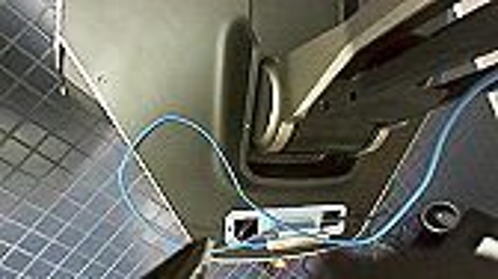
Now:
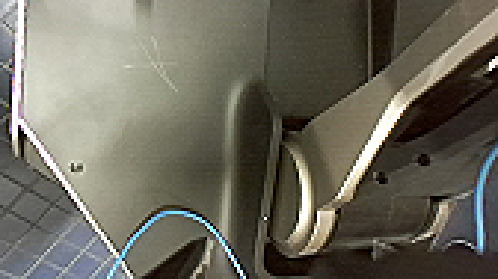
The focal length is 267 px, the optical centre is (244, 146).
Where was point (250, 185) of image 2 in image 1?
[236, 100]
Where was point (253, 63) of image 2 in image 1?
[239, 5]
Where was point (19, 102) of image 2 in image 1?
[60, 22]
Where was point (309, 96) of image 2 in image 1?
[288, 39]
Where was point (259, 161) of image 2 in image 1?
[243, 80]
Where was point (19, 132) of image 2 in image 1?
[60, 47]
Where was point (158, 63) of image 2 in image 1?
[163, 1]
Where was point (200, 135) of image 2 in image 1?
[196, 60]
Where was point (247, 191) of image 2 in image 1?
[234, 105]
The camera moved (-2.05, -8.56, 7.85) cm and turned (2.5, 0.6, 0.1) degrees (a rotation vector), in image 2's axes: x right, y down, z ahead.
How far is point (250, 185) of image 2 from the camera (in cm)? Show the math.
Match in image 1: (236, 100)
Lens distortion: small
Corrected for the turn = (236, 100) rotated by (-2.5, -0.6, -0.1) degrees = (233, 112)
Parallax in y = 112 - 185 = -73 px
Pixels from centre = 112 - 146 = -34 px
Depth = (focal length · move down - pixels from centre · move ahead) / parallax = (267 · (-8.56) - (-34) · 7.85) / (-73) = (-2285.52 - (-266.9)) / (-73) = -2018.62 / (-73) = 27.7 cm
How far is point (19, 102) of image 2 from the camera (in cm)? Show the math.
Match in image 1: (60, 22)
Lens distortion: small
Corrected for the turn = (60, 22) rotated by (-2.5, -0.6, -0.1) degrees = (59, 35)
Parallax in y = 35 - 102 = -67 px
Pixels from centre = 35 - 146 = -111 px
Depth = (focal length · move down - pixels from centre · move ahead) / parallax = (267 · (-8.56) - (-111) · 7.85) / (-67) = (-2285.52 - (-871.35)) / (-67) = -1414.17 / (-67) = 21.1 cm
